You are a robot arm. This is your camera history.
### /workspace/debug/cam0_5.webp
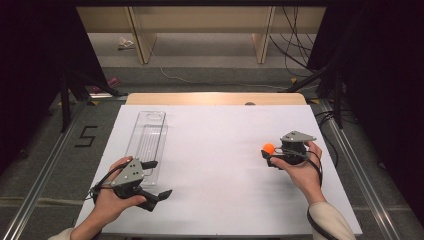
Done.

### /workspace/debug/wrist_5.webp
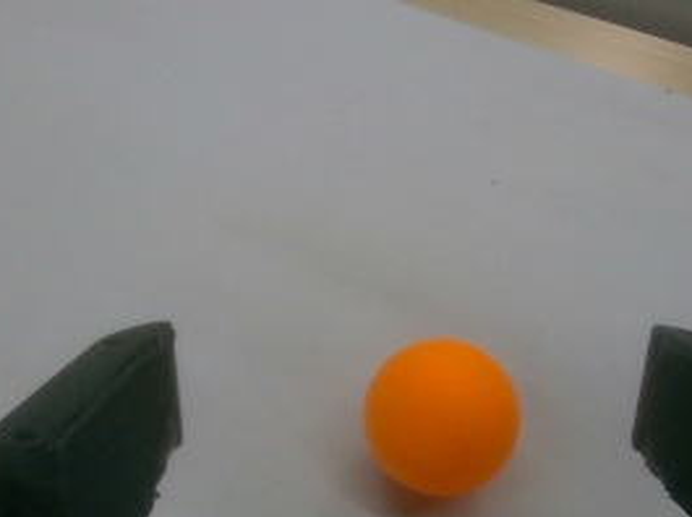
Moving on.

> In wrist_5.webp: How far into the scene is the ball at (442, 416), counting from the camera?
0.140 metres
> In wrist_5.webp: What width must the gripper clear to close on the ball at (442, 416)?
0.040 metres
